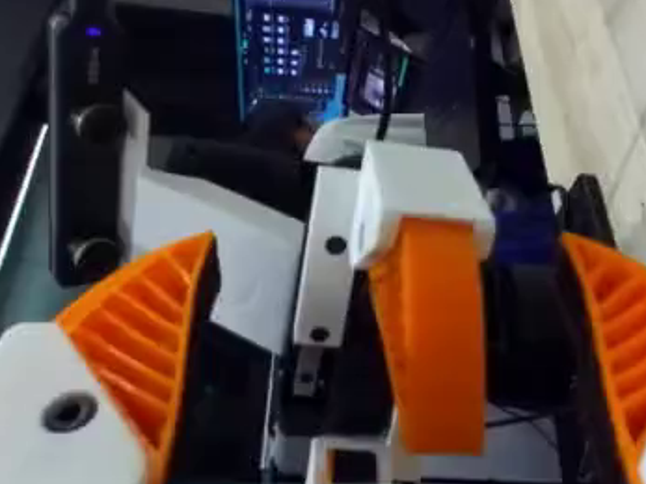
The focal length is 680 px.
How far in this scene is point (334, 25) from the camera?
2032 mm

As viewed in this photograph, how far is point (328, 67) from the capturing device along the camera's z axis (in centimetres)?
212.8

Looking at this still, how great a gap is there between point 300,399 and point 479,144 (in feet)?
1.993

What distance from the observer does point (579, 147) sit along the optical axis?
48.9 centimetres

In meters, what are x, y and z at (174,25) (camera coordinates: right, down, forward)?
(-0.855, -1.258, 3.999)

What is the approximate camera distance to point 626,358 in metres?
0.125

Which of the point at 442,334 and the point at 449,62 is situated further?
the point at 449,62

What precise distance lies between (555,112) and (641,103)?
0.485 feet

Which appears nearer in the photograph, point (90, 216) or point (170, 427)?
point (170, 427)

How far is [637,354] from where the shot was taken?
0.412 feet

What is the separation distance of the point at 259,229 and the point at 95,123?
83mm

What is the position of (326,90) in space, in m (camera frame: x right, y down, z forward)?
(0.014, -0.487, 2.179)

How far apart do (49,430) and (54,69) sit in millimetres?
215

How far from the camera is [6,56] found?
338.7 cm

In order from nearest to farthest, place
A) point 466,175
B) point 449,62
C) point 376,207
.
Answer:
point 376,207 → point 466,175 → point 449,62

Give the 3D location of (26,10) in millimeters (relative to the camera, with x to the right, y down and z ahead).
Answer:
(-1490, -1177, 3553)

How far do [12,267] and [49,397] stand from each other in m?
3.817

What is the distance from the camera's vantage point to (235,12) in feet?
6.665

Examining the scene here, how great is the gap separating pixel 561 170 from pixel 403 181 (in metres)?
0.365

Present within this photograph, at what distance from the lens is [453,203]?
0.613 ft

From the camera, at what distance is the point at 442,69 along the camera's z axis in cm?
106.4

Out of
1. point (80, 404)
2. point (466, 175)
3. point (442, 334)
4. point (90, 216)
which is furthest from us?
point (90, 216)

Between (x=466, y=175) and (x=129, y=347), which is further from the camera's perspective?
(x=466, y=175)
